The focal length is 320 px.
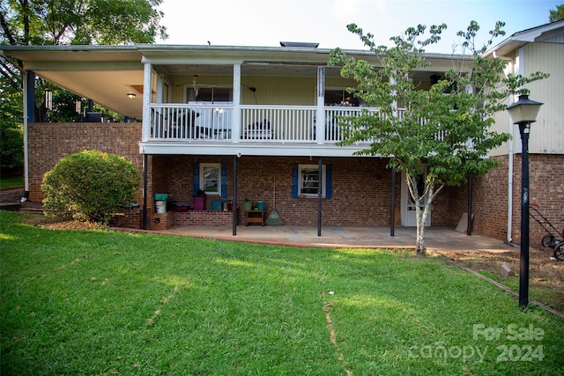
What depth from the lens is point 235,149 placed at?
27.6ft

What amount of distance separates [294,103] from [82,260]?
25.0 feet

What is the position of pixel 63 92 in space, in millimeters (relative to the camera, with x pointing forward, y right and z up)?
(22141, -15325, 6722)

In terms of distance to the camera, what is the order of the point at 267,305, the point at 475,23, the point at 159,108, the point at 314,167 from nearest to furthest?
1. the point at 267,305
2. the point at 475,23
3. the point at 159,108
4. the point at 314,167

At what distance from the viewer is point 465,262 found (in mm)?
5922

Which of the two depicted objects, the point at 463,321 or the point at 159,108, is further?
the point at 159,108

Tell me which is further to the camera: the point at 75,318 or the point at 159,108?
the point at 159,108

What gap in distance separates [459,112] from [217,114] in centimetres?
619

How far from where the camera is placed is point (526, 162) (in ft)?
12.7

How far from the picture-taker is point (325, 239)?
7.89 metres

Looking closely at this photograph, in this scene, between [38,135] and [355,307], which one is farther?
[38,135]

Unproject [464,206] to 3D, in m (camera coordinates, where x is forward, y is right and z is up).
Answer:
(9.76, 5.64, -0.57)

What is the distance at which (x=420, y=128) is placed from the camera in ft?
18.7

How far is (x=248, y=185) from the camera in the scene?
1041 centimetres

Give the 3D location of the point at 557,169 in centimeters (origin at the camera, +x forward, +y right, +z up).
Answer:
(781, 680, 46)

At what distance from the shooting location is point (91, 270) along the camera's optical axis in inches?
177

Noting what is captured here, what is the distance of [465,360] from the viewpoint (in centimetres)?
281

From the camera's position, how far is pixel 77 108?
1430 cm

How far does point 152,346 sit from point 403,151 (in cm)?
479

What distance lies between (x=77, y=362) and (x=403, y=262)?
4.95m

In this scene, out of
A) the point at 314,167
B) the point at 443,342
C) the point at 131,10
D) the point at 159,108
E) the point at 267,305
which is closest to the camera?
the point at 443,342

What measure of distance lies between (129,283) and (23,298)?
1080 mm

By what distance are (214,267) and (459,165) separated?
4465 millimetres
